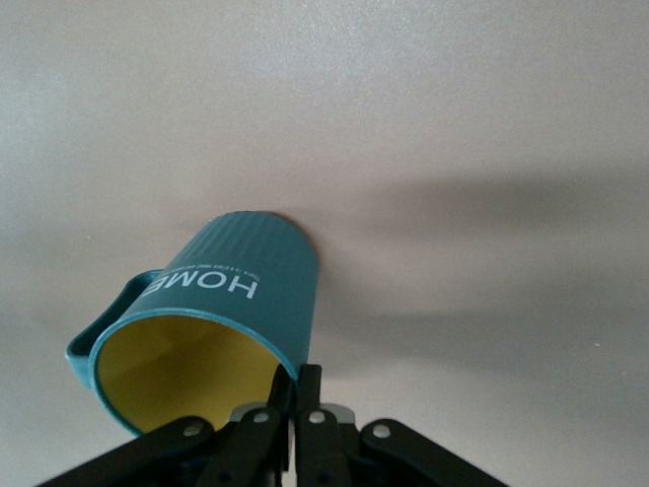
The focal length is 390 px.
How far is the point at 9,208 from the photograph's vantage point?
0.916 ft

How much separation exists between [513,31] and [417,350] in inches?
6.77

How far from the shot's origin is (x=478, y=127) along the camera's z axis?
187mm

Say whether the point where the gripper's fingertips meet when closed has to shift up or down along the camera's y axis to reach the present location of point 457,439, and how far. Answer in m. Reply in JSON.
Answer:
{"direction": "down", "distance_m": 0.065}

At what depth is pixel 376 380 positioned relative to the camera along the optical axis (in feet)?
0.820

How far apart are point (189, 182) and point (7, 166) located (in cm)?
14.1

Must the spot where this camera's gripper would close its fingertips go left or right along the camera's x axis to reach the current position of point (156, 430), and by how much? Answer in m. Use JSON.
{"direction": "left", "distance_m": 0.038}

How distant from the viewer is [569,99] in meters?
0.174

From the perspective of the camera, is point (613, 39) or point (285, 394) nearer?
point (285, 394)

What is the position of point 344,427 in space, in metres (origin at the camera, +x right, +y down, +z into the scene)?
(0.005, 0.056, 0.120)

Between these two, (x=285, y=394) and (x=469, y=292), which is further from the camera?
(x=469, y=292)

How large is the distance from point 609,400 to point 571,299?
0.215ft

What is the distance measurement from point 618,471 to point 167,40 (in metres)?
0.352

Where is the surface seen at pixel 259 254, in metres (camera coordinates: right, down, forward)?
(-0.030, 0.004, 0.172)

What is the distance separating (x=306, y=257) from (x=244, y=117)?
0.083 m

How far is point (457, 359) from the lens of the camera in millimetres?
230

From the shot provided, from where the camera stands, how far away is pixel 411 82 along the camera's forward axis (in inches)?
7.33

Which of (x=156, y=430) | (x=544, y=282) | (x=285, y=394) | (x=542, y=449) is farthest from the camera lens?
(x=542, y=449)

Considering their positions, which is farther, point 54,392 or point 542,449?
point 54,392

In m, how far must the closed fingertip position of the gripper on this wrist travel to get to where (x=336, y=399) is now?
0.110

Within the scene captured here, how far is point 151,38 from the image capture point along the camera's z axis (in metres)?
0.211

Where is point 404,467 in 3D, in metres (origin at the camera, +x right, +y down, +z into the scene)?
(0.019, 0.055, 0.096)

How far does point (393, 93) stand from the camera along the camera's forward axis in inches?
7.48

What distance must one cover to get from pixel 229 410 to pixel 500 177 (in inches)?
6.76

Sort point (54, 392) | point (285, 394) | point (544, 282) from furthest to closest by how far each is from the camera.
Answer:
point (54, 392) > point (544, 282) > point (285, 394)

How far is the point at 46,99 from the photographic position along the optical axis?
240mm

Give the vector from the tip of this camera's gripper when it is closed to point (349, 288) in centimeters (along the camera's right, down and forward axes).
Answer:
(2.4, -3.4, 6.9)
